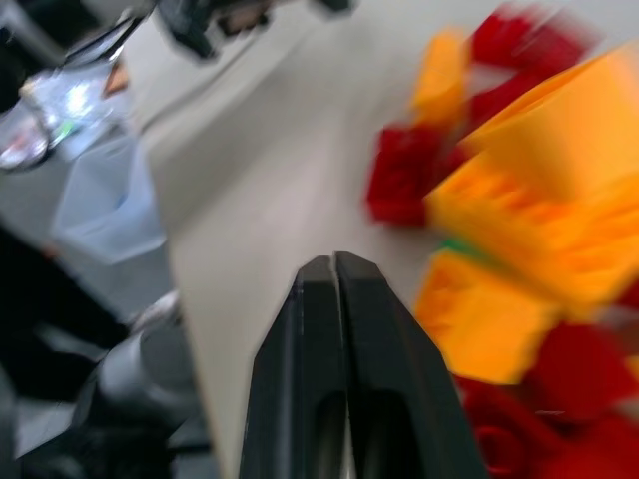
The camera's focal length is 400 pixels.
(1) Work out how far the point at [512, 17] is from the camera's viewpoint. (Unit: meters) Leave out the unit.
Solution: 0.211
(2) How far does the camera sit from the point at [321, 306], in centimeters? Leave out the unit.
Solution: 6.8
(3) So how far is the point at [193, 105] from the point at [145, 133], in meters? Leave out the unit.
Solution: 0.051
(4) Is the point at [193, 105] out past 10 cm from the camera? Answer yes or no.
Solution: Yes.
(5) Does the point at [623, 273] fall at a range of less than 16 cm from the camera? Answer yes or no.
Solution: Yes.
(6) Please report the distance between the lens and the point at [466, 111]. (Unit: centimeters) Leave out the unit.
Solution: 19.9
